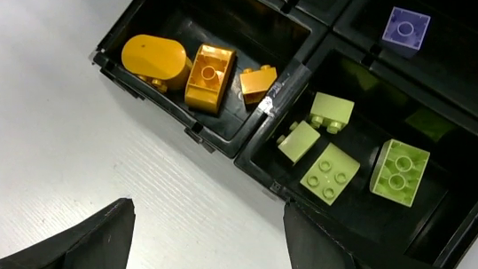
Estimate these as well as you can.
Give the depth of the lime green curved brick at (396, 178) relative to the camera. Round it.
0.28 metres.
Width across the purple brick at (406, 29), please. Round it.
0.03 metres.
